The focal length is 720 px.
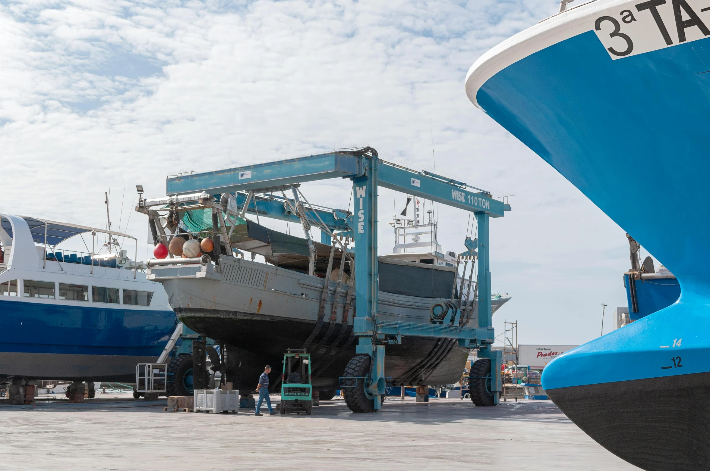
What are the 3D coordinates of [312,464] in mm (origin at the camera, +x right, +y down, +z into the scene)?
(-469, 2526, 7895)

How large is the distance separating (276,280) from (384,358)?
458 centimetres

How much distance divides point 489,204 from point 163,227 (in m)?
10.2

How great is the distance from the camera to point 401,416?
55.0ft

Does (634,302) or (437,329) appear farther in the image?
(437,329)

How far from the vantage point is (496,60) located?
735 cm

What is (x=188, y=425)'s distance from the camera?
13.1 metres

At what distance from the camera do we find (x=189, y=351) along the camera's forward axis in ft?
72.0

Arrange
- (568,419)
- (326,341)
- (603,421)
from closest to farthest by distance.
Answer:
(603,421), (568,419), (326,341)

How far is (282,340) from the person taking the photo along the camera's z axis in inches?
775

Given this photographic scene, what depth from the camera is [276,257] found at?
2108cm

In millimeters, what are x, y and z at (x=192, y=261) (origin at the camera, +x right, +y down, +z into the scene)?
(-3992, 632, 17547)

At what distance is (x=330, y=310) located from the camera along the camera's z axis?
806 inches

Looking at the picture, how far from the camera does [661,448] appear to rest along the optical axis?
20.4 feet

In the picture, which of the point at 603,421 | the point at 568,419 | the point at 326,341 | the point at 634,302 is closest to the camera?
the point at 603,421

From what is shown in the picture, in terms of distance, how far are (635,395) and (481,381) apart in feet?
52.8

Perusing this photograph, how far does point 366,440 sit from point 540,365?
44.2m

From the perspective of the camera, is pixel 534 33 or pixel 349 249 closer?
pixel 534 33

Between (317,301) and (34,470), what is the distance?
43.5 ft

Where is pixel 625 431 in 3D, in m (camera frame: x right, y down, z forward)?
(2.42, 1.76, 6.41)

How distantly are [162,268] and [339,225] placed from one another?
8779 mm

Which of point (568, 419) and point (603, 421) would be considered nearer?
point (603, 421)

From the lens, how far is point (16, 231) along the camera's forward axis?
2117 centimetres
